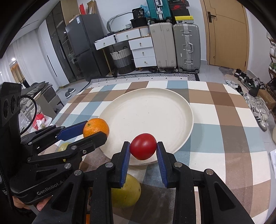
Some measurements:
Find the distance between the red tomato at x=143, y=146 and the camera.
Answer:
roughly 108 mm
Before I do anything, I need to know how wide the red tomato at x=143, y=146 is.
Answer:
roughly 31 mm
